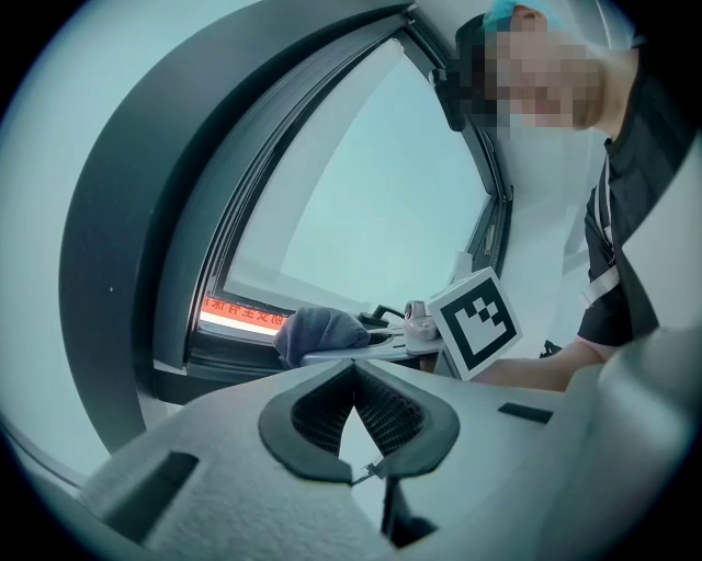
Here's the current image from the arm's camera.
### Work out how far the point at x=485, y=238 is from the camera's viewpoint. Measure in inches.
25.0 in

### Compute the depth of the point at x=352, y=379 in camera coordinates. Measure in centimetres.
9.6 cm

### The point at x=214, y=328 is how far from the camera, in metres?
0.202 m

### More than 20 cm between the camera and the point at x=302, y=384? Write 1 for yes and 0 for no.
0

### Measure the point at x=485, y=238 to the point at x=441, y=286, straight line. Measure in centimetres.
32.1 cm

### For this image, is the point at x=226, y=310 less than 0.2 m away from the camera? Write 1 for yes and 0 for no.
0

